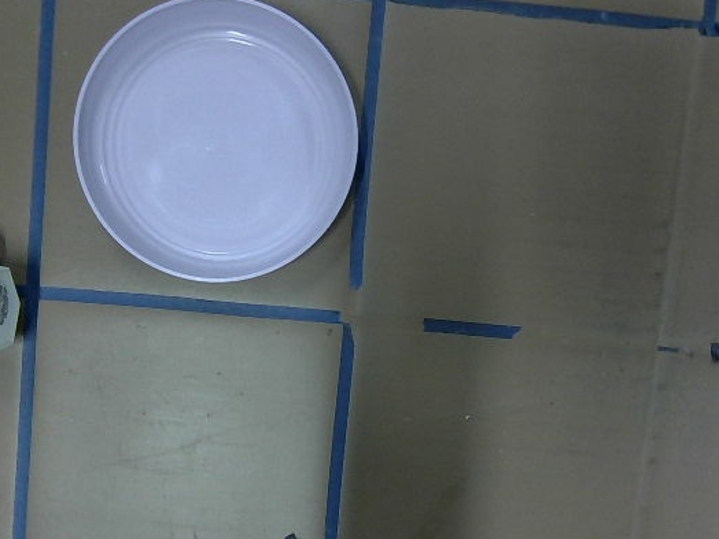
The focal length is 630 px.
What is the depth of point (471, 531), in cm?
49.8
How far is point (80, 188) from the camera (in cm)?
47.2
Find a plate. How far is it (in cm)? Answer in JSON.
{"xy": [216, 120], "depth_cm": 46.5}
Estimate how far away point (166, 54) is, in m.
0.458
